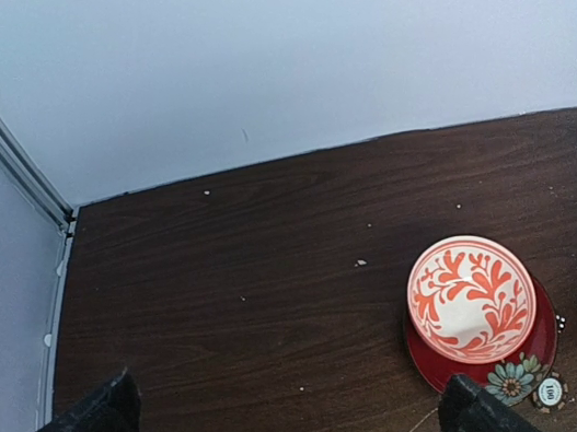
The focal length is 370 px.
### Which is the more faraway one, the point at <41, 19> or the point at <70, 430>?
The point at <41, 19>.

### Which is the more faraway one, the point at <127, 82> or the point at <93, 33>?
The point at <127, 82>.

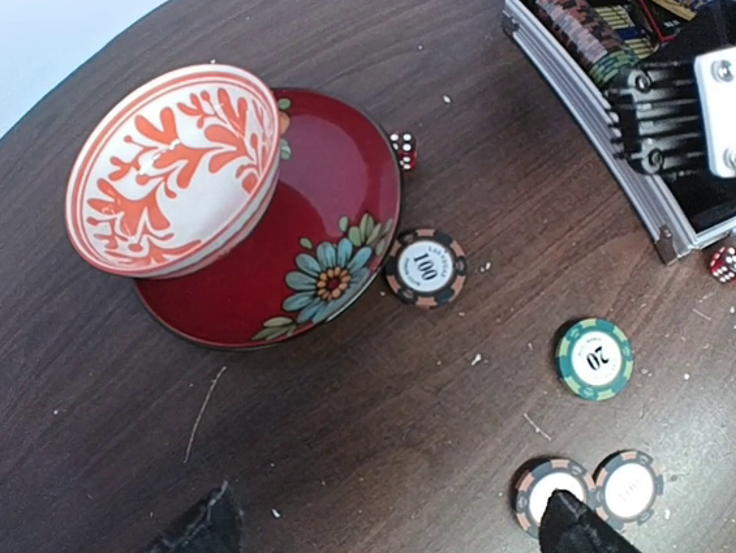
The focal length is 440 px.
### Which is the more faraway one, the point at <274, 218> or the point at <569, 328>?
The point at <274, 218>.

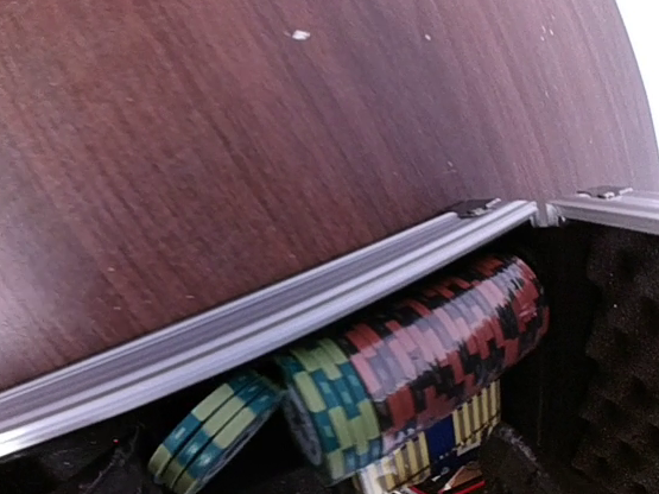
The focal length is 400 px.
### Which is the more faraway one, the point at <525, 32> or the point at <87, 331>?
The point at <525, 32>.

